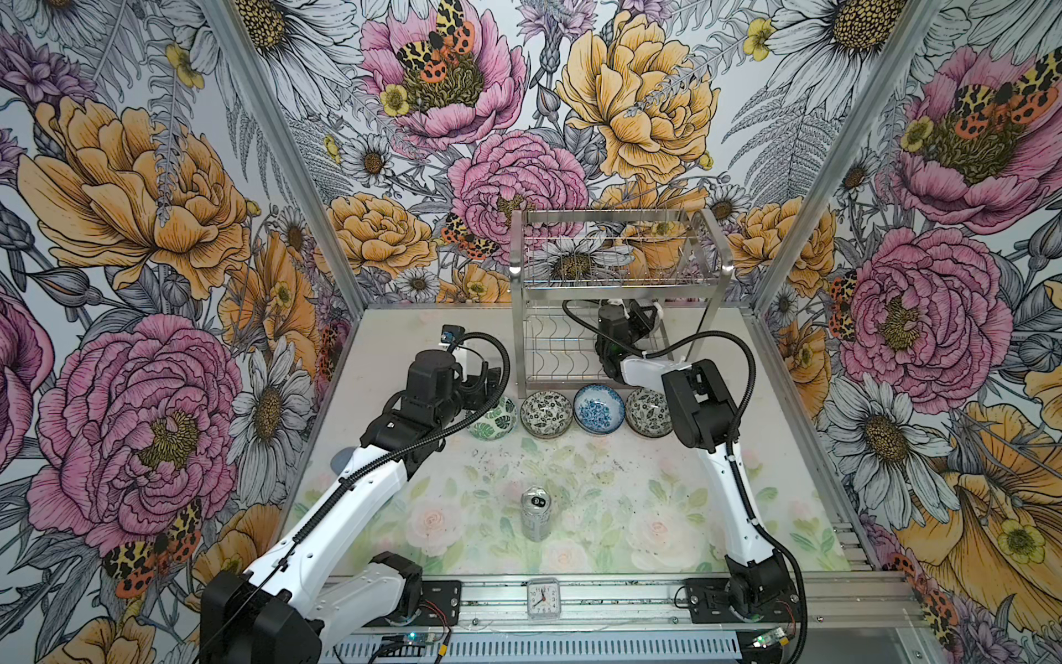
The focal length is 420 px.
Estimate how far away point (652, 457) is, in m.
0.938
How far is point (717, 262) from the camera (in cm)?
116.8
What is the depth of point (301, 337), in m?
0.970
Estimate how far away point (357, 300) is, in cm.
121.1
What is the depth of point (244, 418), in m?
0.789
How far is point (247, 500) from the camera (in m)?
0.797
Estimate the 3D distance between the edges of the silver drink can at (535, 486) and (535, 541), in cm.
12.7
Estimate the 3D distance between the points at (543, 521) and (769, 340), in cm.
88.9
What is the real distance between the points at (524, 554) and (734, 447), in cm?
43.9
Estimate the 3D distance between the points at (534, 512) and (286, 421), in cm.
58.8
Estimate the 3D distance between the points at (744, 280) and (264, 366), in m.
1.228
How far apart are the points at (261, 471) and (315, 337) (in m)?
0.331
